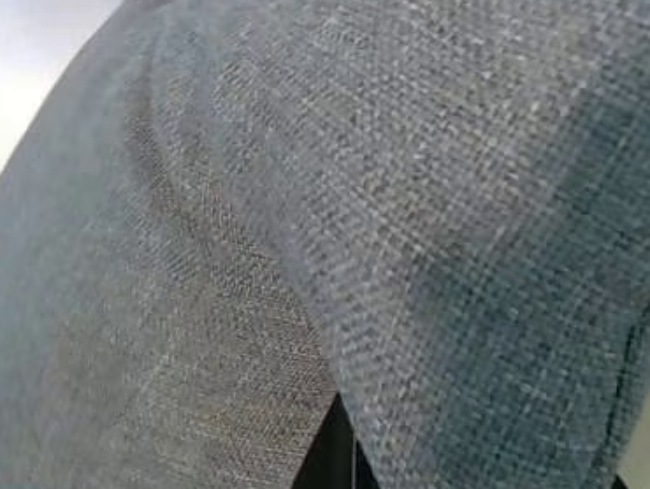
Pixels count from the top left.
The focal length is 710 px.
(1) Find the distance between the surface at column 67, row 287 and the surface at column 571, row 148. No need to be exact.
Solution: About 5 inches.
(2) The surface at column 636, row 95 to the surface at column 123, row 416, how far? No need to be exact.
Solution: About 5 inches.
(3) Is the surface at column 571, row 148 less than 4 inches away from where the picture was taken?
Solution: Yes.
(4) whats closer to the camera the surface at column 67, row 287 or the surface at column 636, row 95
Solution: The surface at column 636, row 95.
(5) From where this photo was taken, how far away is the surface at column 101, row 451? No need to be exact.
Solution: About 6 inches.
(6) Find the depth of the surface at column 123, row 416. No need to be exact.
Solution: About 6 inches.
